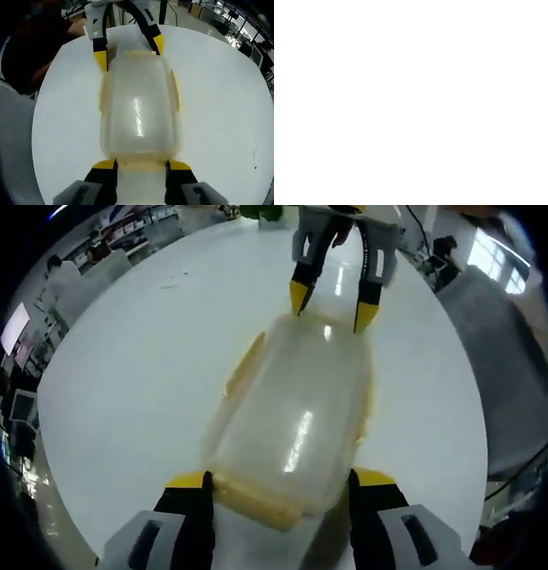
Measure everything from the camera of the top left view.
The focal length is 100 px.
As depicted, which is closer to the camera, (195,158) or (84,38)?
(195,158)

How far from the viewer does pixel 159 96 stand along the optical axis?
13.7 cm

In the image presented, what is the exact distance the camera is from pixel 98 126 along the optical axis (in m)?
0.135

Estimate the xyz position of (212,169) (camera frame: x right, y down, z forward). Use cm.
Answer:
(12.4, 10.6, 9.8)

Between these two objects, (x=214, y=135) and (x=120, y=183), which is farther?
(x=214, y=135)

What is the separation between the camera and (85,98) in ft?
0.505

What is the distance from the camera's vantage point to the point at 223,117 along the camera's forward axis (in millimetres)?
132

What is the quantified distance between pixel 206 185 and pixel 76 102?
0.204 metres

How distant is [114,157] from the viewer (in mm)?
109

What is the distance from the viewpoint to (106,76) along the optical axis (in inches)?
6.27

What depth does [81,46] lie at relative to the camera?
225 mm

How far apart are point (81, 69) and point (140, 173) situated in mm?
219

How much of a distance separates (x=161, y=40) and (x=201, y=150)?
0.645 ft

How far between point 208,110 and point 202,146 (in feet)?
0.203

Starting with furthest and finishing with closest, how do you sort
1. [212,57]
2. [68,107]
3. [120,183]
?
[212,57] > [68,107] > [120,183]

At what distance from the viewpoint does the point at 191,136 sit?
0.407 feet

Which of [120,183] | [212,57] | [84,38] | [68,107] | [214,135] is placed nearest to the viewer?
[120,183]

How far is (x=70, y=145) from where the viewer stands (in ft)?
0.404

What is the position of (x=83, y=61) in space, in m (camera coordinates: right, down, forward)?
(-0.125, -0.099, 0.193)

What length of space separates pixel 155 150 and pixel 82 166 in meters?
0.113

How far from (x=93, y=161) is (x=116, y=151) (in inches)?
1.70

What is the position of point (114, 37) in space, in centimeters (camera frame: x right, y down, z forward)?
(-6.3, -17.9, 22.5)

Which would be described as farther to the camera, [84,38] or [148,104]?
[84,38]
